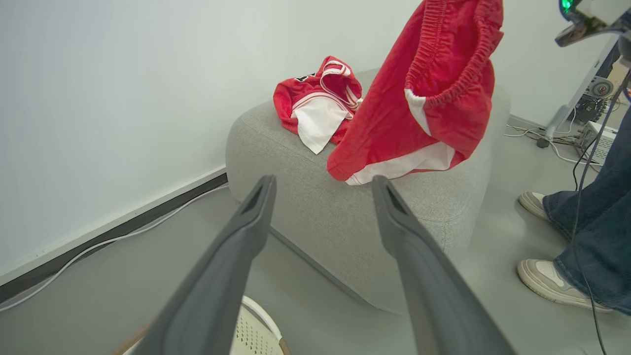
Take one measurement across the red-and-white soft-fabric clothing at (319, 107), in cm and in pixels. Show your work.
Actual span ~ 16.5 cm
Edge pixels: (283, 127), (360, 85)
Span in pixels = sqrt((360 - 283)**2 + (127 - 85)**2) = 88 px
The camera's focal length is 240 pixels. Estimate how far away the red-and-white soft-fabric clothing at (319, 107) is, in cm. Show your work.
Distance = focal length * actual span / span in pixels = 240 * 16.5 / 88 = 45.0 cm
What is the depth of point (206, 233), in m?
0.619
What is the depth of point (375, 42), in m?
1.085
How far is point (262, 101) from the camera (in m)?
0.771
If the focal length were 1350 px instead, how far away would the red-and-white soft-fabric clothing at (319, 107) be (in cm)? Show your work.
Distance = focal length * actual span / span in pixels = 1350 * 16.5 / 88 = 253.1 cm
